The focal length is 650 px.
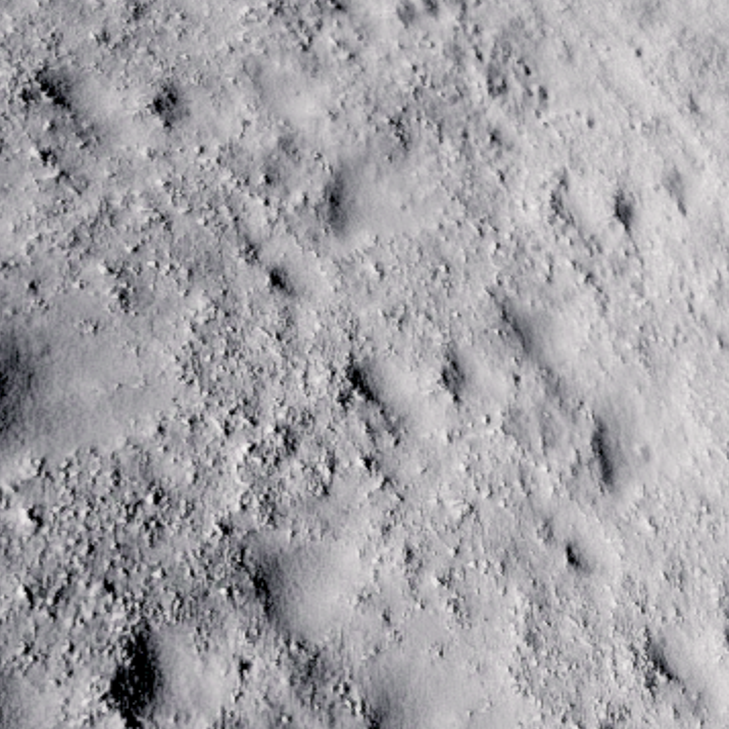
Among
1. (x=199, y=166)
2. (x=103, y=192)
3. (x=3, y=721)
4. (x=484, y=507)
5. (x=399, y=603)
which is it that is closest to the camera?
(x=3, y=721)

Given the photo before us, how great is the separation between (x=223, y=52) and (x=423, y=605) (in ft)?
21.9

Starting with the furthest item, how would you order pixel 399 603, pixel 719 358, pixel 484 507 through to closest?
pixel 719 358 > pixel 484 507 > pixel 399 603

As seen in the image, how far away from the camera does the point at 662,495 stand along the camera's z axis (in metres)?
6.91

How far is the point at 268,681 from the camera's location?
16.3 ft

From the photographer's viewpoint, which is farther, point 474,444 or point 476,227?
point 476,227

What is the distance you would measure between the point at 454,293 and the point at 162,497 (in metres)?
3.90

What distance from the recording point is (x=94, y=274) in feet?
21.2

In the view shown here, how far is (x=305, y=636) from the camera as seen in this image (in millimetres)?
5233

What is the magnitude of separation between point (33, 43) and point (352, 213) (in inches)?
134

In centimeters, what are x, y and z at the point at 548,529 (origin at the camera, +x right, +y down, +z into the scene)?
(190, 171, 635)

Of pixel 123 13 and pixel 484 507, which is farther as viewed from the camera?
pixel 123 13

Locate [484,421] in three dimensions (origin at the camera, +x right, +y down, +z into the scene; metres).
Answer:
(1.31, 0.63, 6.83)

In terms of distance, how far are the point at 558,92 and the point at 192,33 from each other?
511 cm

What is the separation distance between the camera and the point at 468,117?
9355mm

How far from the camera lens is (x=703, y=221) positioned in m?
9.57

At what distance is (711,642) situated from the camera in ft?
19.9

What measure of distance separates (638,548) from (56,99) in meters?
7.38

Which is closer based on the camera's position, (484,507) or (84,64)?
(484,507)

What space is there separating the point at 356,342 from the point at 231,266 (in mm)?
1408

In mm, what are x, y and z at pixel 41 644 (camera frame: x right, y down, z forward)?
(-2256, 2013, 4741)

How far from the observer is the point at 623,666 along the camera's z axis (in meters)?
5.75

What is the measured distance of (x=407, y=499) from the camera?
612cm
